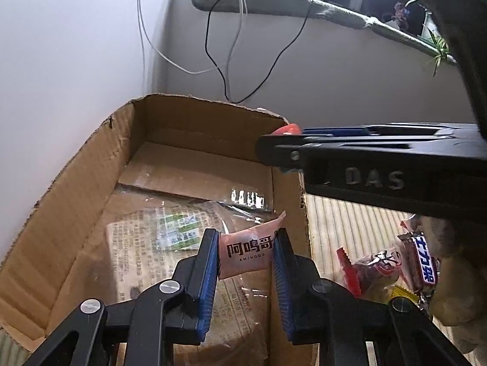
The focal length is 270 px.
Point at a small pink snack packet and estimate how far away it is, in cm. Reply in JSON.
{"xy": [246, 256], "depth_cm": 11.9}
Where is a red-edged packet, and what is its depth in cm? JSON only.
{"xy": [362, 269], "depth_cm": 18.6}
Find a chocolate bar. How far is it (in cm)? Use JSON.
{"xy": [422, 261], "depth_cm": 20.5}
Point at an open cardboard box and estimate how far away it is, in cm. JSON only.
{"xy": [78, 192], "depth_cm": 17.4}
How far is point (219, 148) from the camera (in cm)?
29.6
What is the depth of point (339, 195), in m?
0.084
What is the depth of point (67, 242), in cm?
15.6
